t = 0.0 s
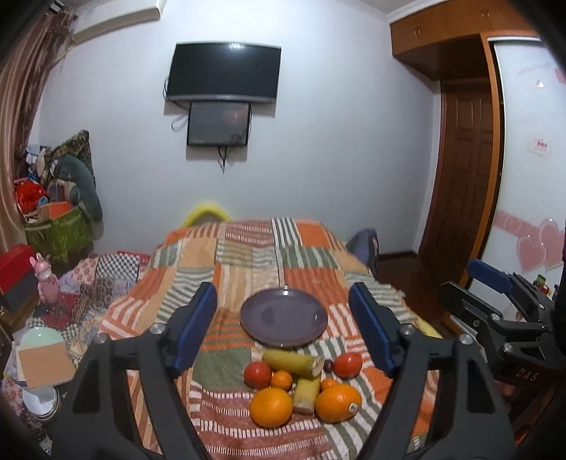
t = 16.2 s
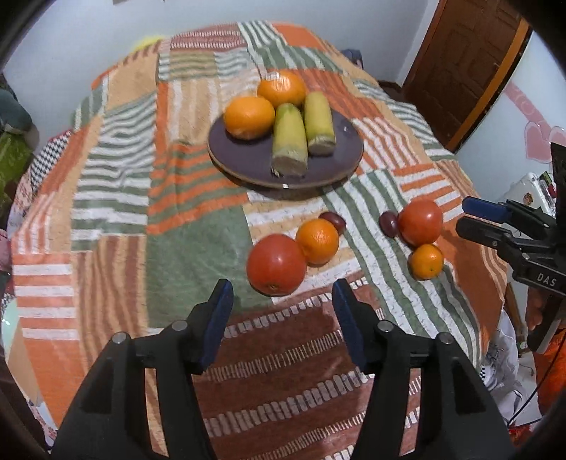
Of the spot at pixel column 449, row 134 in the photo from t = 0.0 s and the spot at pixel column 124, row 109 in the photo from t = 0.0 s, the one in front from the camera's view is the spot at pixel column 124, row 109 in the photo from t = 0.0 s.
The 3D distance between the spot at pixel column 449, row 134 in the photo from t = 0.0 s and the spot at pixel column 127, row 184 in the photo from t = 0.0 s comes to 2.8 meters.
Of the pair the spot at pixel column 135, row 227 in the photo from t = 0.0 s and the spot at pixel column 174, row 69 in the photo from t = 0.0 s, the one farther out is the spot at pixel column 135, row 227 in the photo from t = 0.0 s.
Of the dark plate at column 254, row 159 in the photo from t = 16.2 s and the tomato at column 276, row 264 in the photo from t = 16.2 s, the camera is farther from the dark plate.
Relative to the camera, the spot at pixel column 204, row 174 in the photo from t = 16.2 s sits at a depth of 0.2 meters.
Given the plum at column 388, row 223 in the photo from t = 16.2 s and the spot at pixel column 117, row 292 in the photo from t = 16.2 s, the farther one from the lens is the plum at column 388, row 223 in the photo from t = 16.2 s.
